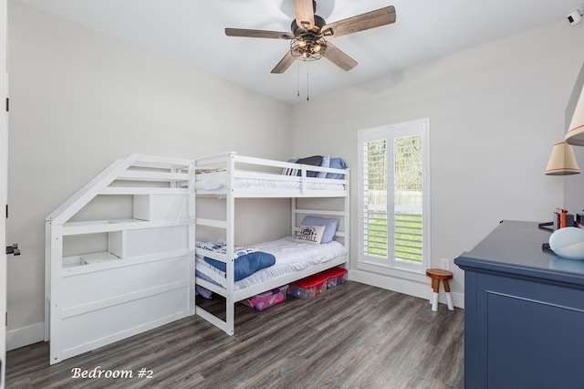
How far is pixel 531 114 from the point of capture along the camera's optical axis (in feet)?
7.96

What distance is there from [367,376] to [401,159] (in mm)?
2260

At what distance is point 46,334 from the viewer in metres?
2.15

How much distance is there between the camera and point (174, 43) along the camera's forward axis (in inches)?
102

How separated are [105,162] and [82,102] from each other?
0.53 metres

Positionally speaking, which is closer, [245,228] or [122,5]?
[122,5]

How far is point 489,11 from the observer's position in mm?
2145

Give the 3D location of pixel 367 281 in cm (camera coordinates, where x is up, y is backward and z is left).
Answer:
(-110, -346, -95)

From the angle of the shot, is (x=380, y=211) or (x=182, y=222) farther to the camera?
(x=380, y=211)

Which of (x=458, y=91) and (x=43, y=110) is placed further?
(x=458, y=91)

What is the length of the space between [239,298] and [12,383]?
1430mm

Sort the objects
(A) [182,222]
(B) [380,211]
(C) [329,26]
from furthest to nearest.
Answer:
(B) [380,211]
(A) [182,222]
(C) [329,26]

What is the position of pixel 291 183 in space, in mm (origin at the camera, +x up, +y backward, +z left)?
(111, -2893, 5)

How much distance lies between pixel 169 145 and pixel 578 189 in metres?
3.38

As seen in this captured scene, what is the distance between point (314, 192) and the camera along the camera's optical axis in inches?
123

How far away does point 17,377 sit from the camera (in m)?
1.70

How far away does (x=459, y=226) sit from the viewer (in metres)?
2.81

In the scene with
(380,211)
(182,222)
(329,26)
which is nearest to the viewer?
(329,26)

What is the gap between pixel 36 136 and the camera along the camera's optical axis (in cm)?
213

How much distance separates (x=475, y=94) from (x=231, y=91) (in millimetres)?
2705

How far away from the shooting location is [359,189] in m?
3.53

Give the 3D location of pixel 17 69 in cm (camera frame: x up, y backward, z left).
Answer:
(94, -206, 206)

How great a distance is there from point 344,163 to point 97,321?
302 cm
